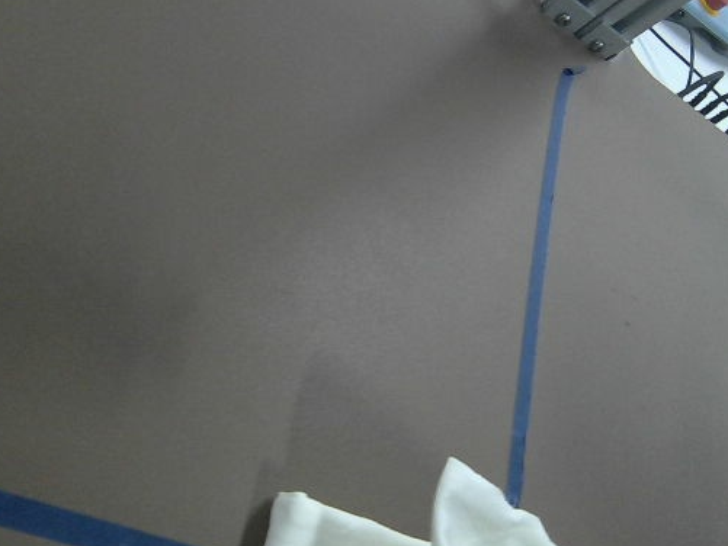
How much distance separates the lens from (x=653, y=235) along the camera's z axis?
0.444 meters

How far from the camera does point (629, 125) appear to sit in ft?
1.531

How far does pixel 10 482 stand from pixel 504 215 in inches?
10.48

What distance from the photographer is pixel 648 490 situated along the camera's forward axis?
14.65 inches

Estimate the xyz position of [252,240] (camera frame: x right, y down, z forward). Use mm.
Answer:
(-48, -14, 290)

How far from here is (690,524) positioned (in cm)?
38.2

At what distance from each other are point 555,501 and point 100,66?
289 millimetres

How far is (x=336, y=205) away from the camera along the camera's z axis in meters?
0.318

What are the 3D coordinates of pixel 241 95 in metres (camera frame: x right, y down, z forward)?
(-0.056, -0.082, 0.309)

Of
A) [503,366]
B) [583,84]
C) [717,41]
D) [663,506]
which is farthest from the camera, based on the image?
[717,41]

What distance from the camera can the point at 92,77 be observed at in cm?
27.5

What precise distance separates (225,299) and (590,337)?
0.215m

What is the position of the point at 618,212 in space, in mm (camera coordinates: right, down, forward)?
(163, -39, 431)

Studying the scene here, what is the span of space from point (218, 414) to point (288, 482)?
39mm

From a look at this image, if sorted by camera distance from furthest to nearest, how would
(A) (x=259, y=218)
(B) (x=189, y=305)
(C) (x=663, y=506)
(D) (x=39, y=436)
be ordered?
(C) (x=663, y=506)
(A) (x=259, y=218)
(B) (x=189, y=305)
(D) (x=39, y=436)

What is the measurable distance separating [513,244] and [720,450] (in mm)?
190

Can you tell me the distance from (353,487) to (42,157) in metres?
0.178

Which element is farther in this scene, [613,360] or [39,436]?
[613,360]

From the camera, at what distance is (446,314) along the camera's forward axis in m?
0.334

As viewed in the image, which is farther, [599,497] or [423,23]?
[423,23]

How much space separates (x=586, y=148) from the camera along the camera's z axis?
43.3cm

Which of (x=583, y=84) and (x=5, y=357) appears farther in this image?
(x=583, y=84)

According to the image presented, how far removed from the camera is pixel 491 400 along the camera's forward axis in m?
0.333
